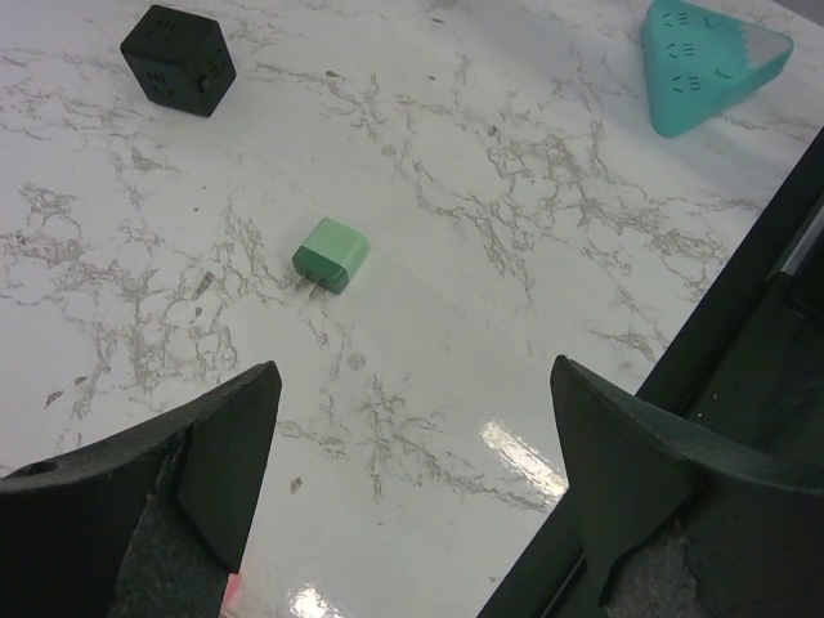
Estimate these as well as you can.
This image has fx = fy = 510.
> If each half of the frame held a separate inventory, which half's inventory, left or right, would contain the black cube at (175, 52)?
left
> Which side edge of the image, left or right, would the black cube at (175, 52) reach if pushed sideways along the longest route out?
right
